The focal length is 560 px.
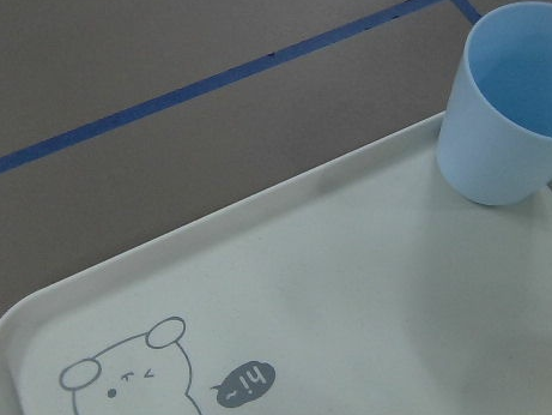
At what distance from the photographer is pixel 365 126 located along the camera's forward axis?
1.047 ft

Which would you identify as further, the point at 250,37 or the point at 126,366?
the point at 250,37

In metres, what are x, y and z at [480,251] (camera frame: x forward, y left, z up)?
(0.286, -0.105, -0.022)

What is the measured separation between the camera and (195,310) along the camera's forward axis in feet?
0.888

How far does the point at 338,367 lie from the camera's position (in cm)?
26.2

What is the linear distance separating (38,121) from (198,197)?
0.104 meters

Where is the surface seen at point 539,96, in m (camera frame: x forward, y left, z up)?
(0.281, -0.136, 0.057)

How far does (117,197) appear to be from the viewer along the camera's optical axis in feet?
0.977

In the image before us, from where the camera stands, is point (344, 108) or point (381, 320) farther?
point (344, 108)

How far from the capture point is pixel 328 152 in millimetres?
312

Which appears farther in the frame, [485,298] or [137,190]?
[137,190]

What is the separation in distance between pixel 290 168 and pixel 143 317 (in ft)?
0.358

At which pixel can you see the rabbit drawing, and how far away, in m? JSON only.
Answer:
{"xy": [133, 398], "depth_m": 0.253}

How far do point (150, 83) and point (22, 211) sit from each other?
0.333 feet

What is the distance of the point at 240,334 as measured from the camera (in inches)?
10.49

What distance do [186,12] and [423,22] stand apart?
153mm

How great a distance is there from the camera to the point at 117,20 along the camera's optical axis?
34.8 cm

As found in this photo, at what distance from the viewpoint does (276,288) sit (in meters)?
0.276
